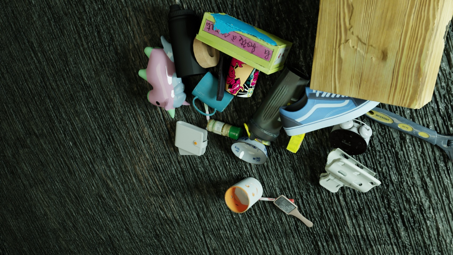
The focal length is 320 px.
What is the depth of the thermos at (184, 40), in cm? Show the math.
Edges: (178, 4), (187, 76)
Physical size across the line of sight ≈ 20.8 cm
Size in the image = √((187 - 178)² + (76 - 4)²) = 73 px
Depth = focal length × physical size / size in the image = 320 × 20.8 / 73 = 91.2 cm
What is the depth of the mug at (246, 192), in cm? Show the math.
Edges: (228, 207), (259, 181)
Physical size across the line of sight ≈ 12.4 cm
Size in the image = √((259 - 228)² + (207 - 181)²) = 40 px
Depth = focal length × physical size / size in the image = 320 × 12.4 / 40 = 99.2 cm
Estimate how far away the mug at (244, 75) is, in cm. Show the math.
Edges: (244, 63), (234, 95)
Physical size across the line of sight ≈ 9.5 cm
Size in the image = √((244 - 234)² + (95 - 63)²) = 34 px
Depth = focal length × physical size / size in the image = 320 × 9.5 / 34 = 89.4 cm
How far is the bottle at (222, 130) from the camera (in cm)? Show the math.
Edges: (207, 124), (242, 135)
Physical size across the line of sight ≈ 11.3 cm
Size in the image = √((242 - 207)² + (135 - 124)²) = 37 px
Depth = focal length × physical size / size in the image = 320 × 11.3 / 37 = 97.7 cm
